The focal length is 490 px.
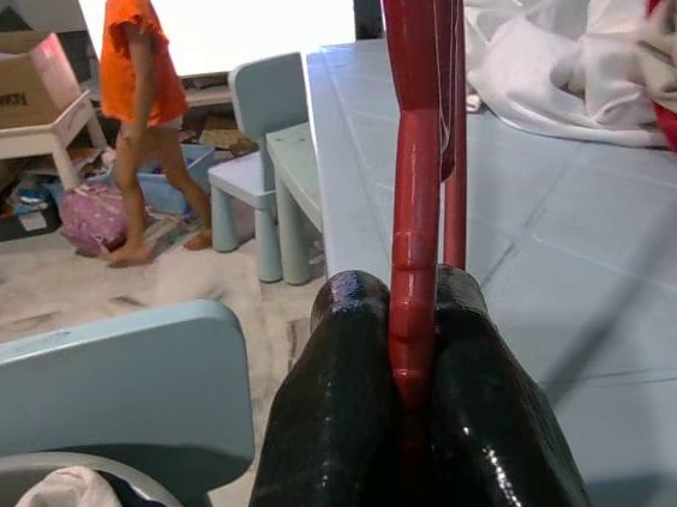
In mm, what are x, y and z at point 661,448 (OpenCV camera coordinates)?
(98, 59, 141)

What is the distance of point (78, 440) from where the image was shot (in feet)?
1.213

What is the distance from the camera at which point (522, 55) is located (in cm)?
38.8

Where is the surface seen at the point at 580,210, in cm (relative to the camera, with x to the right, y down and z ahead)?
(13.8, -2.5, 27.1)

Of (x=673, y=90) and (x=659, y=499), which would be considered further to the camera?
(x=673, y=90)

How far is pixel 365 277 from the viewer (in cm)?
8.7

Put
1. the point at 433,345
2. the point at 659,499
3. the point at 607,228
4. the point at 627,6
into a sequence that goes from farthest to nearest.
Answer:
the point at 627,6 > the point at 607,228 > the point at 659,499 > the point at 433,345

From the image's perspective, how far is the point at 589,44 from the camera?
0.347 metres

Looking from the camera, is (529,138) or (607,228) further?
(529,138)

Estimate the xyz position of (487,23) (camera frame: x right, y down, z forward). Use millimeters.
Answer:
(141, -218, 456)

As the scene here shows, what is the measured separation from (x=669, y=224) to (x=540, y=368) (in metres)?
0.147

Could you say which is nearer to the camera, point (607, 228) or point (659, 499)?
point (659, 499)

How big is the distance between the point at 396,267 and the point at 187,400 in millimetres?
371

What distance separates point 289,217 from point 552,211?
3.355 ft

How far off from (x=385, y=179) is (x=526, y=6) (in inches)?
10.03

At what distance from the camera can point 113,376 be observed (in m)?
0.366

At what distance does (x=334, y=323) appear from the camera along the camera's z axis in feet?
0.229

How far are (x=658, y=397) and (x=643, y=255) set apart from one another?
0.313ft

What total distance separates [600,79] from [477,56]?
0.128 metres

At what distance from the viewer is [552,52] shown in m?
0.366

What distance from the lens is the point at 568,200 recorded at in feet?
0.923

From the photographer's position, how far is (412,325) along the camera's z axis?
0.209 feet

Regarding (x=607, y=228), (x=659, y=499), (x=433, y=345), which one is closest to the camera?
(x=433, y=345)
